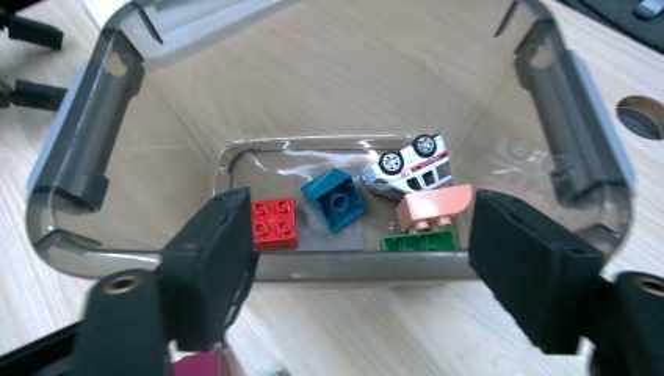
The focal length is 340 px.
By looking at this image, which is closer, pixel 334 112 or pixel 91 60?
pixel 91 60

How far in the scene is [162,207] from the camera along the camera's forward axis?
0.740 ft

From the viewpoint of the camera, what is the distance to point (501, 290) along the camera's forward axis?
0.083 metres

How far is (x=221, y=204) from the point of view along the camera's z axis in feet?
0.287

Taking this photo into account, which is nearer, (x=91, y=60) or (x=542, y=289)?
(x=542, y=289)

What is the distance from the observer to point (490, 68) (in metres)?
0.212

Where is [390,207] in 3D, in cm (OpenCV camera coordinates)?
(4.6, 1.5, 26.6)

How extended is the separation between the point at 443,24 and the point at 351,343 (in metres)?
0.217

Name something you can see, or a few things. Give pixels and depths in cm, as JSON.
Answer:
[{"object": "teal brick", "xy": [335, 198], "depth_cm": 24.4}, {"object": "red brick", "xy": [274, 221], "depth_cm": 24.1}, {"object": "overturned white toy car", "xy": [407, 168], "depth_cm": 23.5}, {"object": "salmon brick", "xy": [433, 209], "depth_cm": 22.9}, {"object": "green brick", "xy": [418, 242], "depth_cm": 22.6}, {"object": "tub", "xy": [86, 141], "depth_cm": 16.1}]

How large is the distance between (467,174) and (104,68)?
0.242 metres

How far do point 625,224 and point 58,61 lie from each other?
0.475 metres

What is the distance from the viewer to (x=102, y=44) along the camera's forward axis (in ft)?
0.583

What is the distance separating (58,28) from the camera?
0.374 meters

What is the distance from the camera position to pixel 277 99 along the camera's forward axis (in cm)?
30.7

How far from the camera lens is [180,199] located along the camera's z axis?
0.821 ft

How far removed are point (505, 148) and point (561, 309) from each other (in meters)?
0.162

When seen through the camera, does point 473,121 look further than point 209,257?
Yes

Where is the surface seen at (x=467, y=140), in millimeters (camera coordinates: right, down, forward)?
(101, -35, 253)
